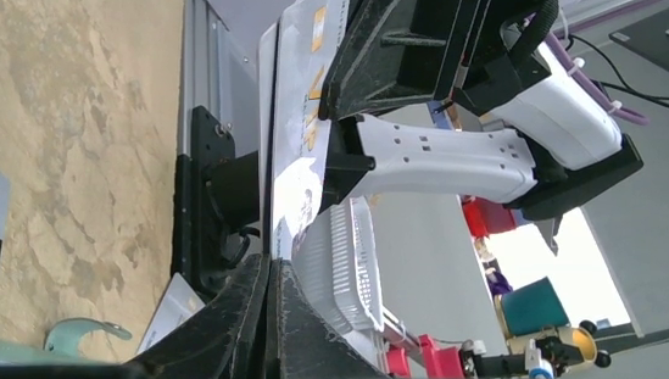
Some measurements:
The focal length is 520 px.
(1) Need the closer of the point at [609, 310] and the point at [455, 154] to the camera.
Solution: the point at [455, 154]
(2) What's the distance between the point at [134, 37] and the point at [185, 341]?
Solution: approx. 44.8 cm
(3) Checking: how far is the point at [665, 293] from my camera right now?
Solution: approx. 257.9 cm
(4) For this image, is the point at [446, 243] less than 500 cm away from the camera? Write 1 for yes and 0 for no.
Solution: 1
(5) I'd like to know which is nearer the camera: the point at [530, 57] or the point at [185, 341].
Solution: the point at [185, 341]
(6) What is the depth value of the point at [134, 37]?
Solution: approx. 46.8 cm
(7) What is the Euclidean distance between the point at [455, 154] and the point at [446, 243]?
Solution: approx. 235.1 cm
